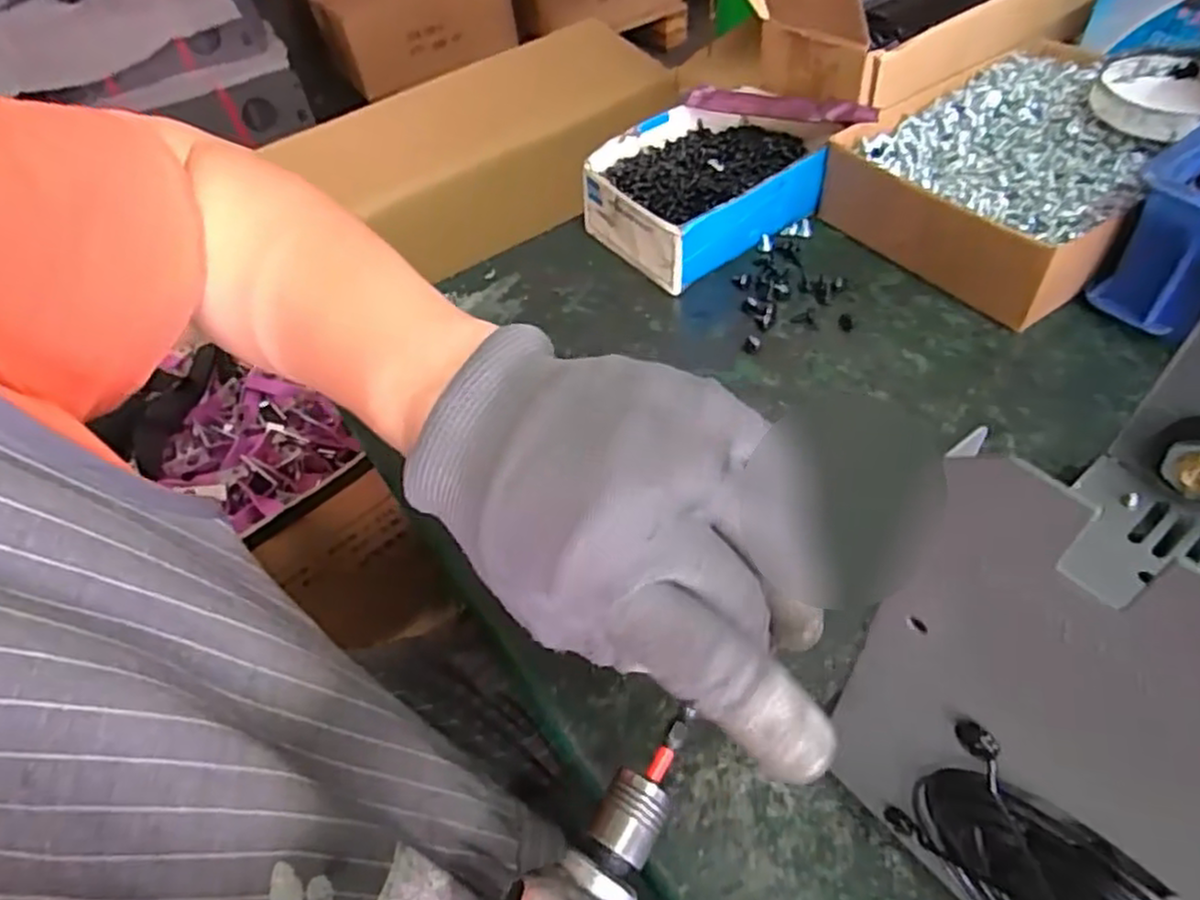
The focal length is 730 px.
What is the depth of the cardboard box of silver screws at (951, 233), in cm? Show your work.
Opposite edges: (883, 111), (1045, 317)
Physical span ≈ 16.8 cm
Apparent span = sqrt((1045 - 883)^2 + (317 - 111)^2) = 262 px
Depth = focal length * physical span / apparent span = 730 * 16.8 / 262 = 46.8 cm
